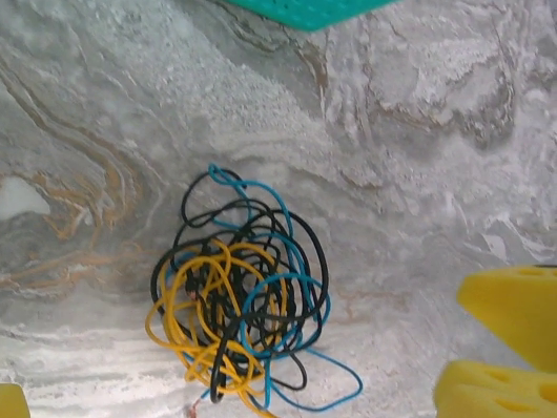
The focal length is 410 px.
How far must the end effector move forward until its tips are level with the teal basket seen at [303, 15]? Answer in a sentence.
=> Only counting the approach direction, the teal basket seen at [303, 15] is forward of the fingertip plane by 0.202 m.
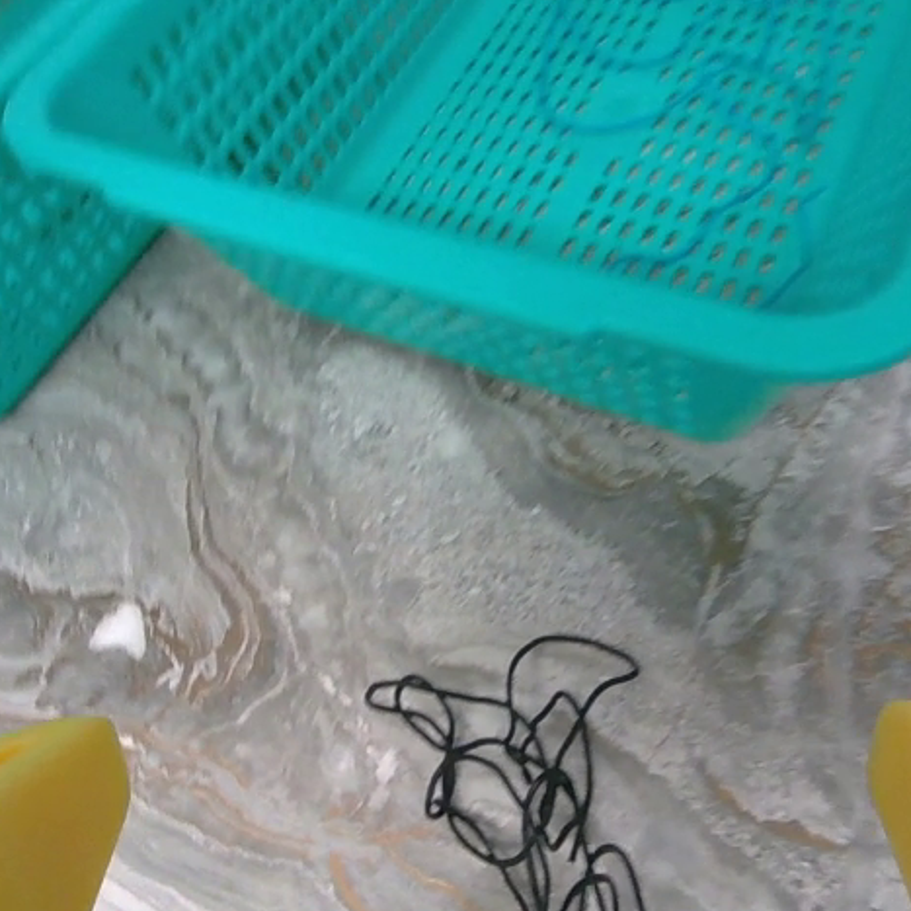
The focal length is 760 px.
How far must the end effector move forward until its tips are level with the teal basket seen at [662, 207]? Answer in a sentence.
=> Only counting the approach direction, the teal basket seen at [662, 207] is forward of the fingertip plane by 0.242 m.
